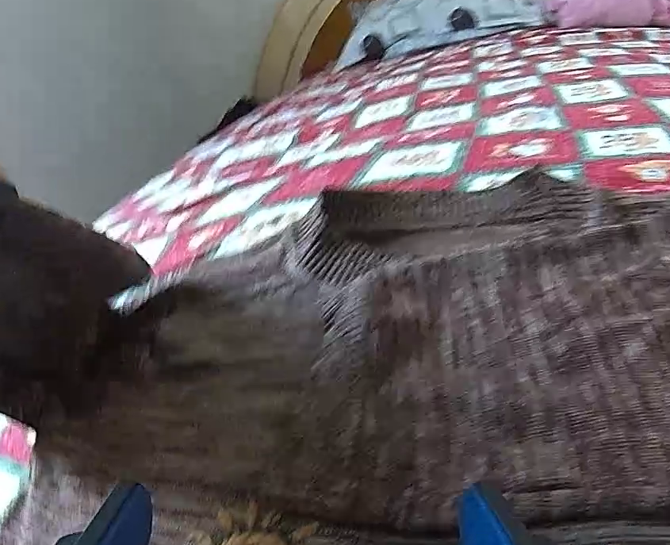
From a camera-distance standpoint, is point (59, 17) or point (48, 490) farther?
point (59, 17)

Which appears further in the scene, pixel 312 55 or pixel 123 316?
pixel 312 55

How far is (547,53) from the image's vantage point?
71.2cm

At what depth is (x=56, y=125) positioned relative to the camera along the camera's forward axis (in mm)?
1429

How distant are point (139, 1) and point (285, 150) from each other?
161.0 centimetres

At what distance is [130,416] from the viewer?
0.727ft

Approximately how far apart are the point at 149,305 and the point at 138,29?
6.428ft

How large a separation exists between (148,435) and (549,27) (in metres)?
1.234

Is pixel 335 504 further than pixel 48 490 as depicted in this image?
No

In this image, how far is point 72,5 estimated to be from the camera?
1.512 meters

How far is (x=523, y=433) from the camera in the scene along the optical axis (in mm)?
138

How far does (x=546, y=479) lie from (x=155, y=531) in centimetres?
14.1

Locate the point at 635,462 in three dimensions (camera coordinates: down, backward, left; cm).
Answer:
(4.9, -11.1, -8.7)

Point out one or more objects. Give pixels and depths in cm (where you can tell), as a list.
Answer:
- sleeve (36, 303)
- brown knitted sweater (575, 351): 15.7 cm

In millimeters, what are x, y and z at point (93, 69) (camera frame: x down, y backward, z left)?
(-815, -1583, 890)

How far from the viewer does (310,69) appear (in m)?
1.627

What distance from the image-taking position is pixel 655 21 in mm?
813

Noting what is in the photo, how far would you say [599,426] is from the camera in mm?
127
